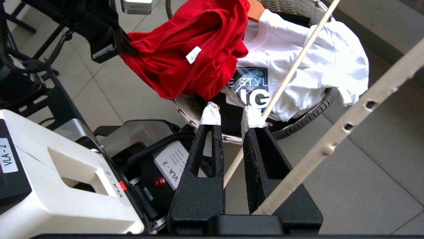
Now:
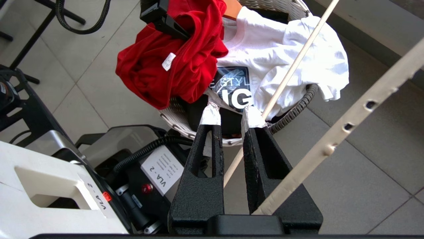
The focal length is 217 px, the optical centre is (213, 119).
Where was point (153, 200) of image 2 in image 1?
[164, 194]
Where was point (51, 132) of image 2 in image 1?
[73, 120]
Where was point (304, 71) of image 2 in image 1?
[324, 75]
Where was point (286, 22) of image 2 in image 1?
[308, 26]
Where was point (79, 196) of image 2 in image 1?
[98, 182]
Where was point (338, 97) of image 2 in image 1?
[356, 102]
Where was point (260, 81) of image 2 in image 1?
[279, 82]
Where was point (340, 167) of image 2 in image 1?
[352, 174]
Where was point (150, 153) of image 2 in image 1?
[164, 148]
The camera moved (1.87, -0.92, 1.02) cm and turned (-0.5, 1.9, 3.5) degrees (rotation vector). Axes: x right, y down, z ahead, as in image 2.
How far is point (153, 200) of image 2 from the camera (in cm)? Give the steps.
Match in image 1: (164, 194)
Lens distortion: small
Without the rotation = (164, 194) rotated by (0.5, -1.9, -3.5) degrees = (161, 196)
Parallax in x = 161 − 153 = 8 px, too small to triangulate
Estimated depth ≈ 55.5 cm
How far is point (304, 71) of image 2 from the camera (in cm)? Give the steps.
Match in image 1: (324, 75)
Lens distortion: small
Without the rotation = (324, 75) rotated by (0.5, -1.9, -3.5) degrees = (312, 67)
Parallax in x = 312 − 304 = 8 px, too small to triangulate
Estimated depth ≈ 34.5 cm
